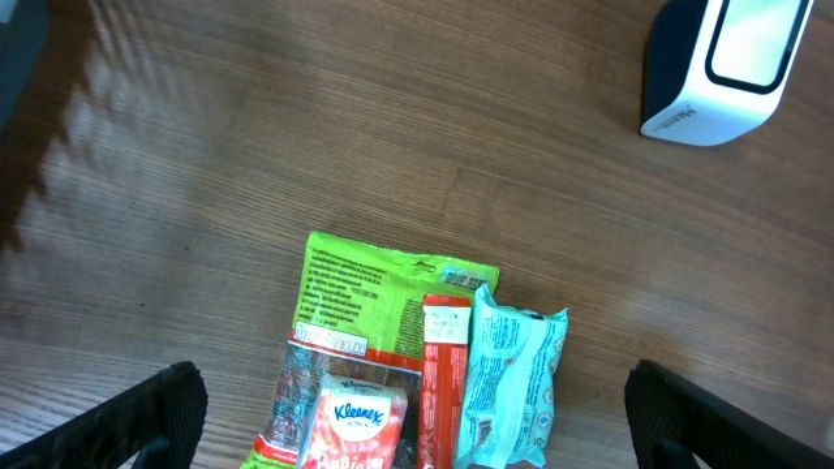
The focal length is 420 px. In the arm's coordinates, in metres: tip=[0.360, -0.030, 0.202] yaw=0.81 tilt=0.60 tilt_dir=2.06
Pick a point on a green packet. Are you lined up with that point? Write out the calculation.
Green packet: at (366, 282)
Spot straight below the gripper: (354, 317)
Gap right in the image ≈ 0.008 m
Gap up in the image ≈ 0.023 m
Image right, in the arm's axes = (cos(yaw), sin(yaw)) = (cos(0.81), sin(0.81)) = (0.689, 0.724)
Image up, in the arm's axes = (-sin(yaw), cos(yaw)) = (-0.724, 0.689)
Move = gap right × image right + gap up × image up = 0.008 × (0.689, 0.724) + 0.023 × (-0.724, 0.689) = (-0.011, 0.022) m
Target = tip + move = (0.360, -0.030) + (-0.011, 0.022) = (0.349, -0.008) m
Length of the move = √((-0.011)² + 0.022²) = 0.025 m
Lined up (within 0.02 m)? 0.025 ≥ 0.02, so no
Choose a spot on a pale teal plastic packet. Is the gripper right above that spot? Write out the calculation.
Pale teal plastic packet: at (508, 416)
Spot straight below the gripper: (354, 317)
Gap right in the image ≈ 0.108 m
Gap up in the image ≈ -0.068 m
Image right, in the arm's axes = (cos(yaw), sin(yaw)) = (cos(0.81), sin(0.81)) = (0.689, 0.724)
Image up, in the arm's axes = (-sin(yaw), cos(yaw)) = (-0.724, 0.689)
Move = gap right × image right + gap up × image up = 0.108 × (0.689, 0.724) + (-0.068) × (-0.724, 0.689) = (0.124, 0.031) m
Target = tip + move = (0.360, -0.030) + (0.124, 0.031) = (0.484, 0.001) m
Length of the move = √(0.124² + 0.031²) = 0.128 m
Lined up (within 0.02 m)? 0.128 ≥ 0.02, so no
